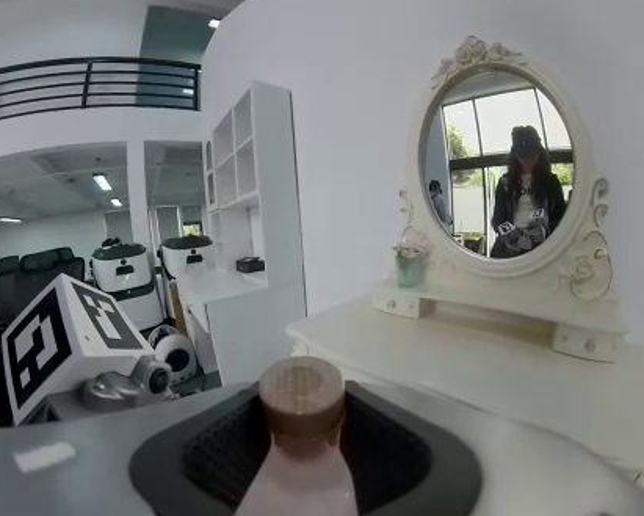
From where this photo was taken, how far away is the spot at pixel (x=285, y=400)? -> I'd say 8.6 centimetres.
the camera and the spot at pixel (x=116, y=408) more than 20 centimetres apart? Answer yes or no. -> No
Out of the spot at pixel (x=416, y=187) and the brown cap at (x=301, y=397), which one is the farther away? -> That's the spot at pixel (x=416, y=187).
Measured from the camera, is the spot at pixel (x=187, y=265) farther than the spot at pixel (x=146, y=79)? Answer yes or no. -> No
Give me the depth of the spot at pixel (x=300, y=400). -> Depth: 8.6 centimetres.
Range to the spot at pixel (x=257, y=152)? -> Roughly 115.6 centimetres from the viewpoint.
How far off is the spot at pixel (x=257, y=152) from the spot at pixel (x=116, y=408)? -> Best guess: 125.8 centimetres.
